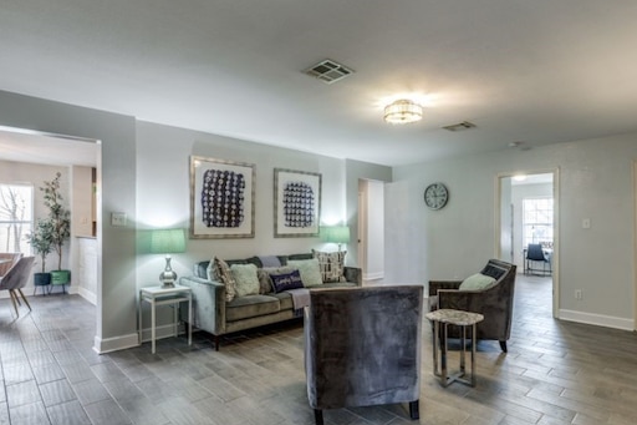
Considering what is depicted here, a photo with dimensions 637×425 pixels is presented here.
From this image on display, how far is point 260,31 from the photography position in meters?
2.20

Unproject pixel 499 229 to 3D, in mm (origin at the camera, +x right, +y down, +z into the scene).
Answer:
(2704, 263, 5435)

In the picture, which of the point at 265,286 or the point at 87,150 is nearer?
the point at 265,286

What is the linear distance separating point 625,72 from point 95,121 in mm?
4530

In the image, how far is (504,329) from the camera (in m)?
3.54

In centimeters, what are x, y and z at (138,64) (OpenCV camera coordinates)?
(-125, -103, 270)

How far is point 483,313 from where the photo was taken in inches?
139

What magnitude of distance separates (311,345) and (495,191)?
4.33 meters

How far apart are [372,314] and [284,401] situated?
988 mm

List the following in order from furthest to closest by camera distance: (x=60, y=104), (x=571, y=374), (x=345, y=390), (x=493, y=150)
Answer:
(x=493, y=150) > (x=60, y=104) > (x=571, y=374) > (x=345, y=390)

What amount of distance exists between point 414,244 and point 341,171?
1851mm

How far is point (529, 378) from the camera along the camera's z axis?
2.94 metres

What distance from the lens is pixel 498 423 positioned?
2281 mm

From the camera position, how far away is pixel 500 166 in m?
5.43

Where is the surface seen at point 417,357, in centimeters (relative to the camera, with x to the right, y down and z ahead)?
(64, 93, 236)

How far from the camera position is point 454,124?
4.06 m

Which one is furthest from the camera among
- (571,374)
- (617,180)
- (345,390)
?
(617,180)

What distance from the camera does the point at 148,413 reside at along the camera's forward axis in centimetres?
254

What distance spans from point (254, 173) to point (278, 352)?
7.77 ft

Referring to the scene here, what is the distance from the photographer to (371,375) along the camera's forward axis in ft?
7.62

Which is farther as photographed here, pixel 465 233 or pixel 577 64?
pixel 465 233

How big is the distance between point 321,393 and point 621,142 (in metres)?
4.63
